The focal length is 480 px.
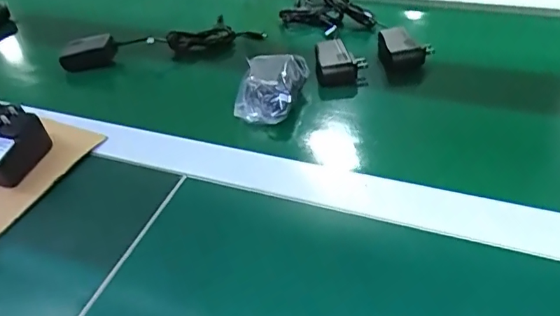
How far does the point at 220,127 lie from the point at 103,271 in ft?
1.691

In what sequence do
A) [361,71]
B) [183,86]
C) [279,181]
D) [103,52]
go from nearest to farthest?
[279,181], [361,71], [103,52], [183,86]

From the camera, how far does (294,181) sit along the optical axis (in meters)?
0.483

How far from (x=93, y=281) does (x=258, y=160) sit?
0.192 metres

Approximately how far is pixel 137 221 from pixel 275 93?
0.648 feet

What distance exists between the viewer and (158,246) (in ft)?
1.411

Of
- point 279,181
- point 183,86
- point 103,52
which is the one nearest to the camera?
point 279,181

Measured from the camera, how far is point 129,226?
436mm

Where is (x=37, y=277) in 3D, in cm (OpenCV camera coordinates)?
(-19.8, 9.8, 39.4)

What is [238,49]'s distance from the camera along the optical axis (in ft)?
2.261

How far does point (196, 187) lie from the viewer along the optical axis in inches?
17.92

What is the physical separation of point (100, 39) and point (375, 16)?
1.236 feet

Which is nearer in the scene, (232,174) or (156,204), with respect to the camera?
(156,204)

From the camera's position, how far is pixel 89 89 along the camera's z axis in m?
0.711

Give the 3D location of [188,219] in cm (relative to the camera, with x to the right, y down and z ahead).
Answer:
(-8.3, 5.6, 43.9)

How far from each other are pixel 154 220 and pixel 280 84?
8.19 inches

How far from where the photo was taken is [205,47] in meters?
0.676

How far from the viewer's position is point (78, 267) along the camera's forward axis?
0.396 meters

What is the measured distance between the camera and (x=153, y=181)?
0.483m

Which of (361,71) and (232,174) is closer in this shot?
(232,174)

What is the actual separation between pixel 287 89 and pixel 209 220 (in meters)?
0.174

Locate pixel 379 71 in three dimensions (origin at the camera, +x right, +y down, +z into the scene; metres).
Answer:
(0.126, -0.110, 0.609)
